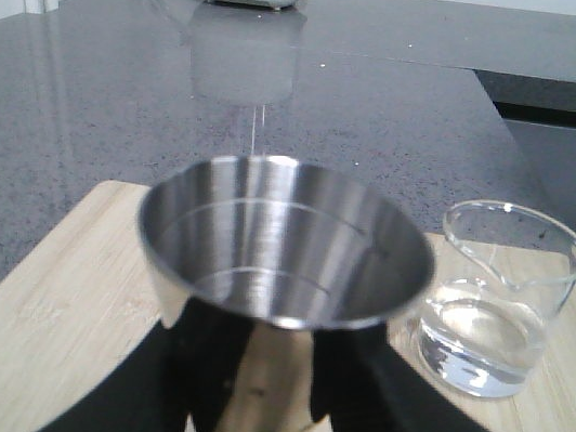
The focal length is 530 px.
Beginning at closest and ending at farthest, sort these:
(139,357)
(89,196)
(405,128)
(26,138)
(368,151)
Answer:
1. (139,357)
2. (89,196)
3. (26,138)
4. (368,151)
5. (405,128)

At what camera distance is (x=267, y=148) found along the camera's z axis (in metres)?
0.427

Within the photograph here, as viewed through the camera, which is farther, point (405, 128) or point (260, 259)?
point (405, 128)

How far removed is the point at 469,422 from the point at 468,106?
0.543 m

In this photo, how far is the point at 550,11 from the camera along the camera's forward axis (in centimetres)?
116.5

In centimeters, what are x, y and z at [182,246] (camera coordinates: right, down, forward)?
(-2.1, 0.6, 10.5)

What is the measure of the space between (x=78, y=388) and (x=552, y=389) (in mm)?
179

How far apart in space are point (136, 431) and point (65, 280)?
0.174m

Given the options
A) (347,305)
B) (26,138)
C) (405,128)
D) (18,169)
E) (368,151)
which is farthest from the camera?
(405,128)

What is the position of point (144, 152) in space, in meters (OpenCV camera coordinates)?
(-0.108, -0.048, 0.397)

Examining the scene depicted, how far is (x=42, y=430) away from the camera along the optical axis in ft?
0.225

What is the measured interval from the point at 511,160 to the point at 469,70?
11.16 inches

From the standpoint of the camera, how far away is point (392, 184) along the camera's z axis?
39.4 centimetres

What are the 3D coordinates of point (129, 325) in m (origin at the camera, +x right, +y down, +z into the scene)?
(-0.065, 0.045, 0.218)

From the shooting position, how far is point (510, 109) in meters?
0.731

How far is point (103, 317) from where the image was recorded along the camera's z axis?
0.220 m

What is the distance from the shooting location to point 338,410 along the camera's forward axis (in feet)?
0.313

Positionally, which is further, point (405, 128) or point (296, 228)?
point (405, 128)

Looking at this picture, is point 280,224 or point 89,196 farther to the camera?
point 89,196

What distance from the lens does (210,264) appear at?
116mm

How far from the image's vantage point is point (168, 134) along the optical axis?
429mm

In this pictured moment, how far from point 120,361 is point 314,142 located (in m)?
0.374

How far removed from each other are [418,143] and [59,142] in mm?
296
